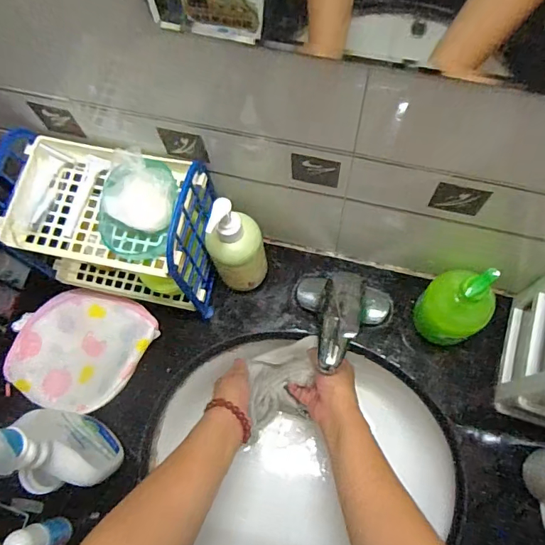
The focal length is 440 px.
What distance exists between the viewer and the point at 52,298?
2.119 ft

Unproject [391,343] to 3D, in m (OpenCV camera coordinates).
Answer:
(0.168, 0.105, 0.617)

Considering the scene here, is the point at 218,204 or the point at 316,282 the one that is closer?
the point at 218,204

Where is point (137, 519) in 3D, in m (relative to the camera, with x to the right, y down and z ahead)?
(-0.122, 0.224, 0.373)

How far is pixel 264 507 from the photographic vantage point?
63.0 centimetres

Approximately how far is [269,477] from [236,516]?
0.253 ft

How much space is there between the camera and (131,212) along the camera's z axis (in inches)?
20.03

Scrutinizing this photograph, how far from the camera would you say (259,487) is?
65.0 centimetres

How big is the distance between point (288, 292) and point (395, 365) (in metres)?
0.18

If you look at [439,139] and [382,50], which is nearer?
[439,139]

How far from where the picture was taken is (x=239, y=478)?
0.66 meters

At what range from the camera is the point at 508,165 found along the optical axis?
592 mm

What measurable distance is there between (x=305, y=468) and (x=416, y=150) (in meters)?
0.50

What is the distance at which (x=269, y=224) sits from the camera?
673mm

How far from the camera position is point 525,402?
50.6cm

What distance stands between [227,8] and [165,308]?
400mm

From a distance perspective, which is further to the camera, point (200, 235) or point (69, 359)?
point (69, 359)

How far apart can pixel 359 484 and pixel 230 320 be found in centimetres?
29.6

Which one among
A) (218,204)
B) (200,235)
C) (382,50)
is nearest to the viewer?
(218,204)

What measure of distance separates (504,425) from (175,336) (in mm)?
469

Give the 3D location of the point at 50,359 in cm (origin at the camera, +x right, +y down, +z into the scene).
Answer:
(-31.7, 12.9, 62.7)

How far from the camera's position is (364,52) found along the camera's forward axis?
0.87 m

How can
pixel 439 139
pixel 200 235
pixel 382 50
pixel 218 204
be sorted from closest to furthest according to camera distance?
1. pixel 218 204
2. pixel 200 235
3. pixel 439 139
4. pixel 382 50
